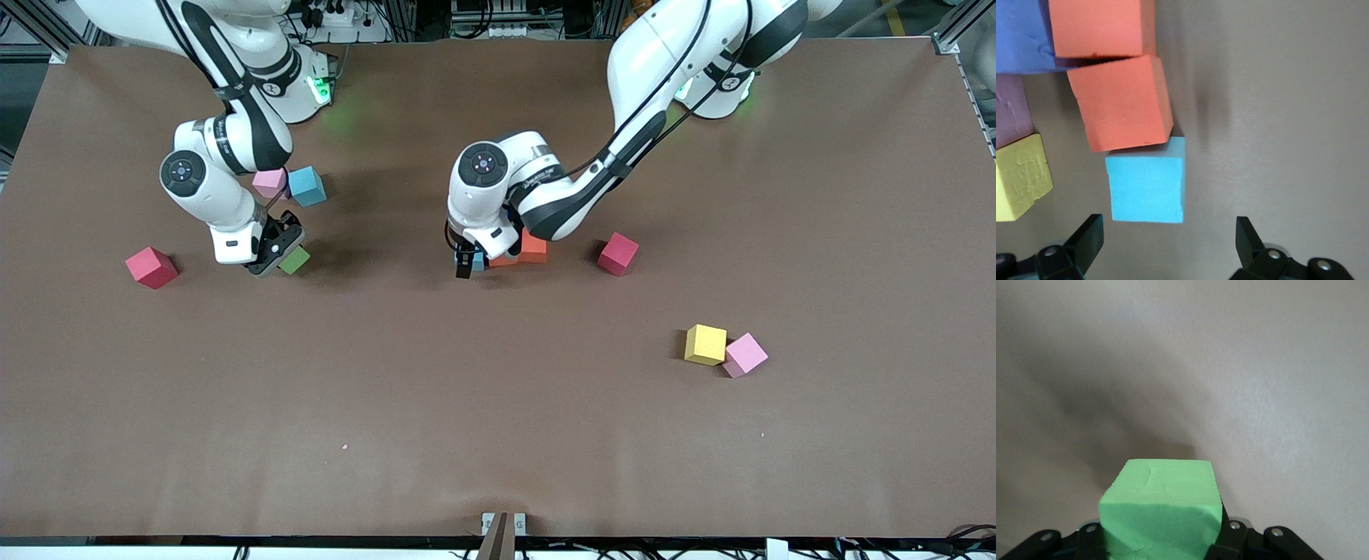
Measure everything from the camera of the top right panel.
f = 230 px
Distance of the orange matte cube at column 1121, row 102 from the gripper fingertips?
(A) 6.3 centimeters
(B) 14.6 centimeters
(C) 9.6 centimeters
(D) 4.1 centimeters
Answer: C
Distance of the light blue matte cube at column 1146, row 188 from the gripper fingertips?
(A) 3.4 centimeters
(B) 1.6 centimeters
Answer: A
